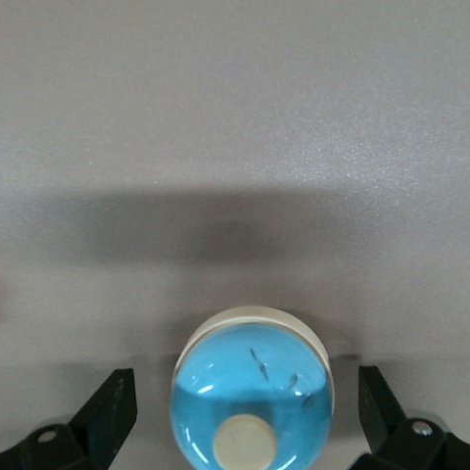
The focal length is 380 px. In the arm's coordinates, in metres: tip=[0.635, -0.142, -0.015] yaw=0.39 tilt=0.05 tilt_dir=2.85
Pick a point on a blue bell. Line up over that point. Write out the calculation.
Blue bell: at (253, 398)
Spot straight below the gripper: (246, 374)
Offset right in the image ≈ 0.006 m
Offset up in the image ≈ 0.012 m (measured in the arm's xy plane; from this camera angle, the point appears below the landing spot)
Image right, in the arm's axes = (cos(yaw), sin(yaw)) = (cos(0.39), sin(0.39)) = (0.925, 0.380)
Image up, in the arm's axes = (-sin(yaw), cos(yaw)) = (-0.380, 0.925)
Move = offset right · image right + offset up · image up = 0.006 · (0.925, 0.380) + 0.012 · (-0.380, 0.925) = (0.001, 0.013) m
Target = tip + move = (0.635, -0.142) + (0.001, 0.013) = (0.636, -0.129) m
Length of the move = √(0.001² + 0.013²) = 0.013 m
Lined up already (within 0.02 m)? 0.013 < 0.02, so yes
